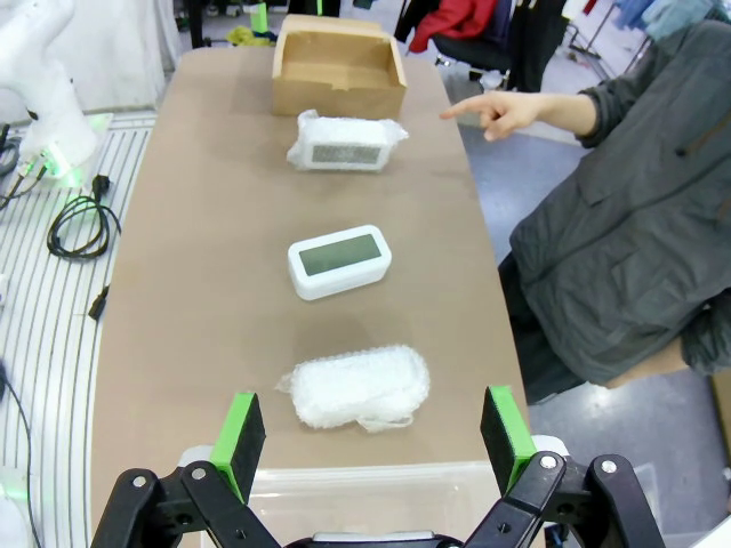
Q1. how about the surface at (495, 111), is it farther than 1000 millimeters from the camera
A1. No.

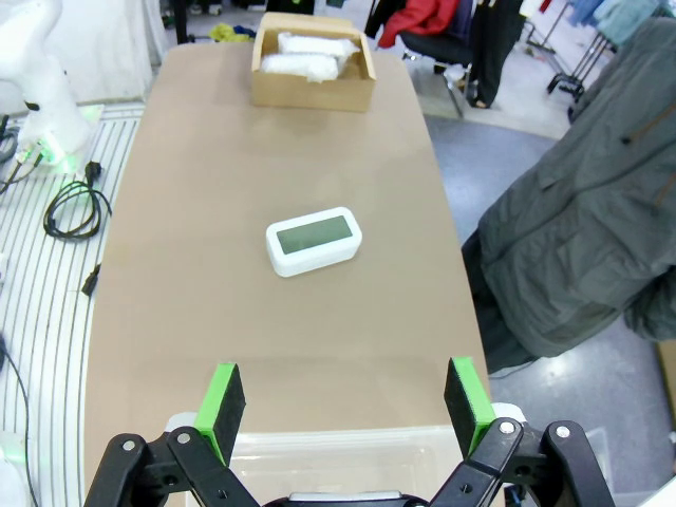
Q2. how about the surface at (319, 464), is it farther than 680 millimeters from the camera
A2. No.

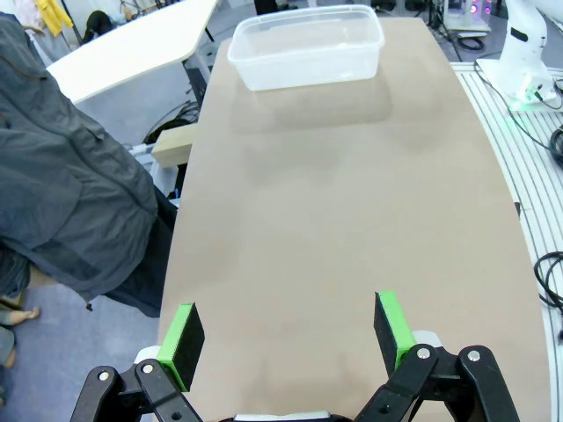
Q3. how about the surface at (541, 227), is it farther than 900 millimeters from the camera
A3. No.

